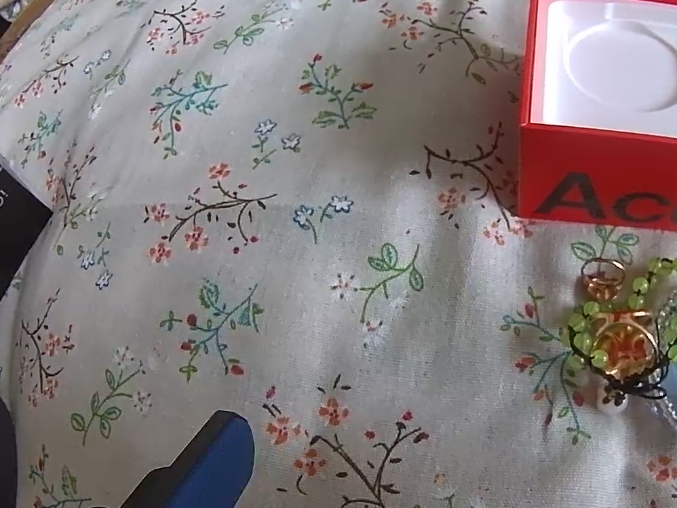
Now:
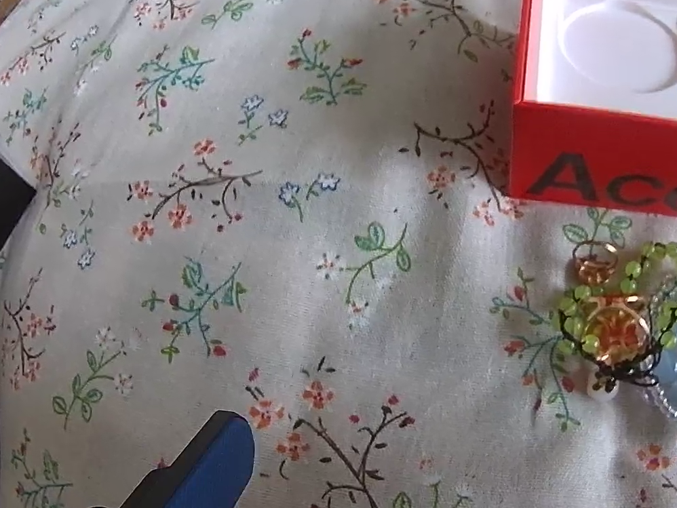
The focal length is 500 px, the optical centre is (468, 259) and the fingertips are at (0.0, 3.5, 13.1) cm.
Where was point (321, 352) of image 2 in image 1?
[337, 371]
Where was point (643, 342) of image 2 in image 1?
[651, 356]
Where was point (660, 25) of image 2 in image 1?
[663, 43]
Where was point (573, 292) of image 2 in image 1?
[582, 309]
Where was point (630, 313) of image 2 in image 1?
[638, 327]
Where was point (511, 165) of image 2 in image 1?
[520, 185]
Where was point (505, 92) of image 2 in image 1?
[512, 114]
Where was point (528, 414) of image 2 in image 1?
[539, 428]
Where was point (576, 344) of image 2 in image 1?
[585, 359]
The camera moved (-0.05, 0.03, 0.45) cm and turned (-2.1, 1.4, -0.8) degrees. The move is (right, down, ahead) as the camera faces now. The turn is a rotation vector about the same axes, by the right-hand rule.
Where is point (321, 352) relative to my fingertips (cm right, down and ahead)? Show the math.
Same point in image 1: (337, 371)
Lens distortion: small
With the camera's turn undone = (337, 371) rotated by (2.1, -1.4, 0.8) degrees = (323, 351)
Disparity in x = 323 - 321 = 2 px, too small to triangulate
Depth ~ 16.3 cm
Right of the camera ~ -5.0 cm
Down from the camera ~ 3.2 cm
From the fingertips = (right, down, depth) - fingertips = (-5.0, 3.2, 16.3) - (0.0, 3.5, 13.1) = (-5.0, -0.3, 3.2) cm
Between the fingers? no
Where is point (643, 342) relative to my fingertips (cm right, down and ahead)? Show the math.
Same point in image 1: (651, 356)
Lens distortion: small
With the camera's turn undone = (651, 356) rotated by (2.1, -1.4, 0.8) degrees = (635, 339)
Disparity in x = 635 - 643 = -8 px, too small to triangulate
Depth ~ 15.3 cm
Right of the camera ~ 5.6 cm
Down from the camera ~ 2.7 cm
From the fingertips = (right, down, depth) - fingertips = (5.6, 2.7, 15.3) - (0.0, 3.5, 13.1) = (5.6, -0.8, 2.2) cm
Between the fingers? no
